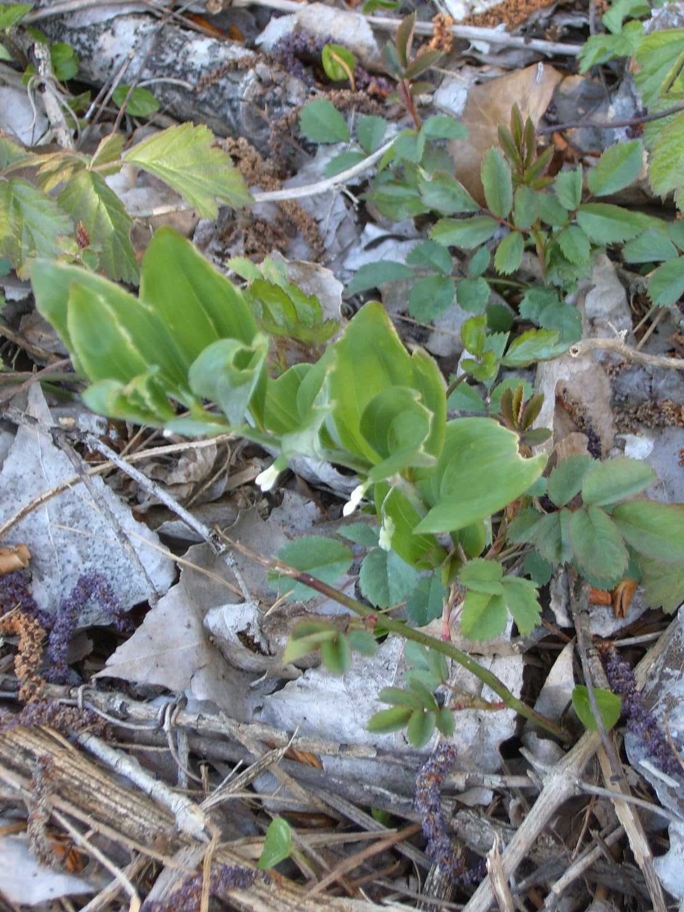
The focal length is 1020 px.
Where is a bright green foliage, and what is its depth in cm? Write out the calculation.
Location: (192, 168)
Opposite edges: (143, 139), (250, 202)
Apparent size = sqrt((250 - 143)^2 + (202 - 139)^2) = 124 px
Actual size: about 6.6 cm
Depth = focal length * actual size / apparent size = 1020 * 6.6 / 124 = 54.3 cm
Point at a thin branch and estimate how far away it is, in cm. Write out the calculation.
Location: (404, 632)
Opposite edges: (218, 531), (565, 733)
Apparent size = sqrt((565 - 218)^2 + (733 - 531)^2) = 402 px
Actual size: about 16.1 cm
Depth = focal length * actual size / apparent size = 1020 * 16.1 / 402 = 40.9 cm
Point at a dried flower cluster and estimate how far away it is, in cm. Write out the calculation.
Location: (437, 816)
Opposite edges: (433, 752), (454, 882)
Apparent size = sqrt((454 - 433)^2 + (882 - 752)^2) = 132 px
Actual size: about 5.6 cm
Depth = focal length * actual size / apparent size = 1020 * 5.6 / 132 = 43.3 cm
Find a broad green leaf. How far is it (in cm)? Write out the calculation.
Location: (369, 375)
Opposite edges: (352, 454), (381, 305)
Apparent size = sqrt((381 - 352)^2 + (454 - 305)^2) = 152 px
Actual size: about 5.5 cm
Depth = focal length * actual size / apparent size = 1020 * 5.5 / 152 = 36.9 cm
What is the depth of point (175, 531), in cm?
53.1
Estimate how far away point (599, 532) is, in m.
0.428
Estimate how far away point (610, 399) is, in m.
0.541
